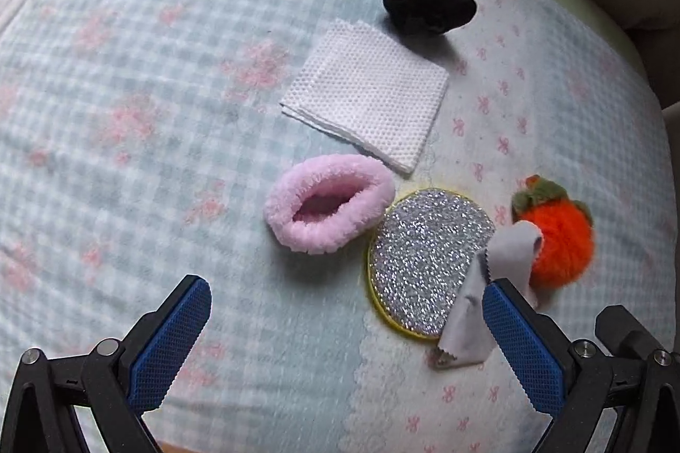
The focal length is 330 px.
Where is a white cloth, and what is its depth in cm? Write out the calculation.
Pixel: (363, 89)
Opposite edges: (307, 59), (432, 121)
Span in the image = sqrt((432 - 307)^2 + (121 - 59)^2) = 140 px
Physical span: about 10.7 cm
Distance from the camera = focal length * physical span / span in the image = 330 * 10.7 / 140 = 25.2 cm
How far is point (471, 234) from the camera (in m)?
0.22
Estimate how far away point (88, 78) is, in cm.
19.0
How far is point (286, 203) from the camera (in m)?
0.17
